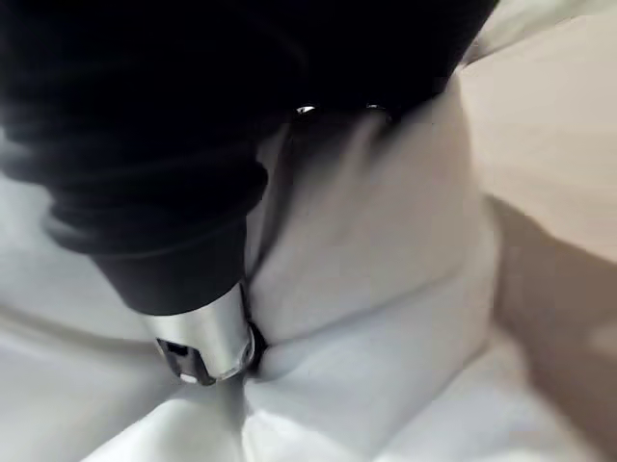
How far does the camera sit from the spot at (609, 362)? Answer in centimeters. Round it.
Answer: 7 cm.
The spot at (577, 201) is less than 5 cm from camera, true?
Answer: No.
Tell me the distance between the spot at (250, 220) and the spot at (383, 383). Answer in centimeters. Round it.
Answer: 5 cm.
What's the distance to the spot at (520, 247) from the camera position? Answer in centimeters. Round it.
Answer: 13 cm.
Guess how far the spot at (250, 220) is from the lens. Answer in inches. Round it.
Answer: 3 in.
